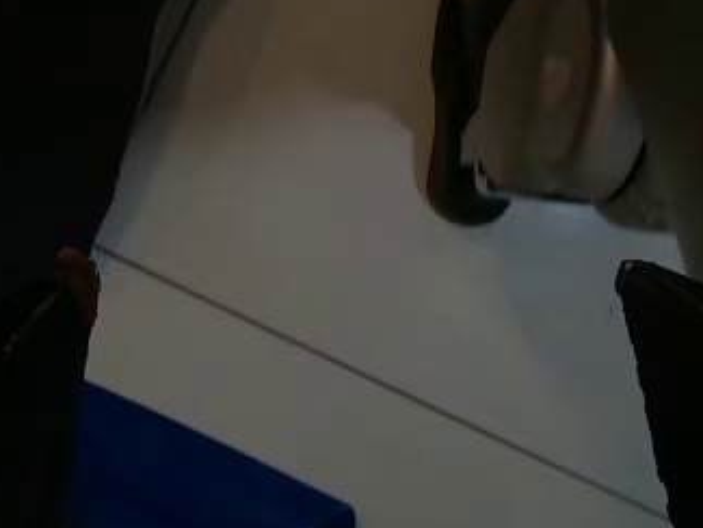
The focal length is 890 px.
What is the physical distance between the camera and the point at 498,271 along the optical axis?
24.57 inches

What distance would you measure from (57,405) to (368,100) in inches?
19.44

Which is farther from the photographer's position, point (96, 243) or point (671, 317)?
point (96, 243)

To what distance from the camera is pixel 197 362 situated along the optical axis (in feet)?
2.00

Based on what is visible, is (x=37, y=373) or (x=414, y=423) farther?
(x=414, y=423)

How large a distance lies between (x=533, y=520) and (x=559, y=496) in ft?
0.09

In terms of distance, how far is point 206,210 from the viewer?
57.8cm

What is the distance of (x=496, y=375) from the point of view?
64.5 centimetres

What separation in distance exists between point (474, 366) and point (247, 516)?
0.631 feet

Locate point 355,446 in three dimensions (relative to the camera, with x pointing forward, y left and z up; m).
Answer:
(0.643, -0.002, -0.129)

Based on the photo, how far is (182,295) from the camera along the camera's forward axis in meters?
0.59

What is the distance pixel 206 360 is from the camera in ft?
2.00

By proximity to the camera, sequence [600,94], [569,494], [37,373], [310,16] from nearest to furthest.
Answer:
[37,373], [600,94], [310,16], [569,494]

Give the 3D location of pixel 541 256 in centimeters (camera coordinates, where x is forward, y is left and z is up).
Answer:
(62.5, -13.2, 0.6)

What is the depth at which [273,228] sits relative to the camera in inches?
23.25

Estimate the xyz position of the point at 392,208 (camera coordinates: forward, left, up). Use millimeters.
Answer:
(600, -27, 38)

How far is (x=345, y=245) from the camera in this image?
603 millimetres

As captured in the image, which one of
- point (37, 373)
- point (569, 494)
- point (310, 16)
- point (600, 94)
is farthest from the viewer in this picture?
point (569, 494)

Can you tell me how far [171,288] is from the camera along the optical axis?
590mm

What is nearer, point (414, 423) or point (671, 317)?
point (671, 317)

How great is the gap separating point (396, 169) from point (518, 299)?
0.13 meters

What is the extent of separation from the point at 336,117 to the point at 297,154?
0.115 ft

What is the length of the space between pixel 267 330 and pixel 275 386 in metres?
0.04
